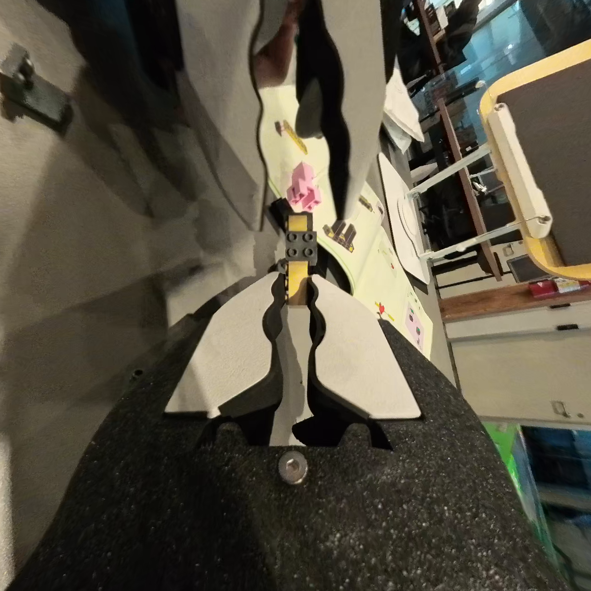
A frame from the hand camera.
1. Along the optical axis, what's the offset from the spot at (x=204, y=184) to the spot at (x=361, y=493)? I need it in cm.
Approx. -10.1 centimeters.
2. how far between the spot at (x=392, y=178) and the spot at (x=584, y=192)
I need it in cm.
Approx. 25.3 centimeters.
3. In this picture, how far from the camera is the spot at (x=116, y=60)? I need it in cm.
Approx. 12.5 centimeters.
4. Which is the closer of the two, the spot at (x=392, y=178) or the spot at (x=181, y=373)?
The spot at (x=181, y=373).
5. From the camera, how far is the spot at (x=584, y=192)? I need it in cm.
Approx. 30.1 centimeters.
